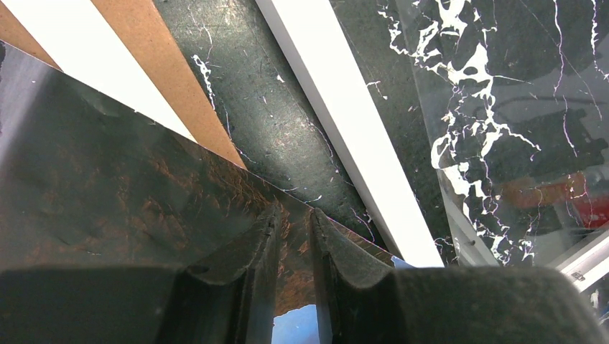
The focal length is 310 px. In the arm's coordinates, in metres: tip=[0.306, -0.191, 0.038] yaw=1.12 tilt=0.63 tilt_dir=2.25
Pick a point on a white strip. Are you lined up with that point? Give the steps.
White strip: at (303, 23)
Where the gripper would land, going straight down: (288, 203)
Gap right in the picture ≈ 0.003 m
Gap up in the picture ≈ 0.083 m
Picture right, in the arm's axes = (cos(yaw), sin(yaw)) = (cos(1.12), sin(1.12)) = (0.436, 0.900)
Picture up, in the arm's axes = (-sin(yaw), cos(yaw)) = (-0.900, 0.436)
Move = gap right * picture right + gap up * picture up = 0.003 * (0.436, 0.900) + 0.083 * (-0.900, 0.436) = (-0.073, 0.039) m
New position = tip + move = (0.306, -0.191) + (-0.073, 0.039) = (0.233, -0.152) m
Length of the move = sqrt((-0.073)^2 + 0.039^2) = 0.083 m
Lined up (within 0.02 m)? 0.083 >= 0.02, so no
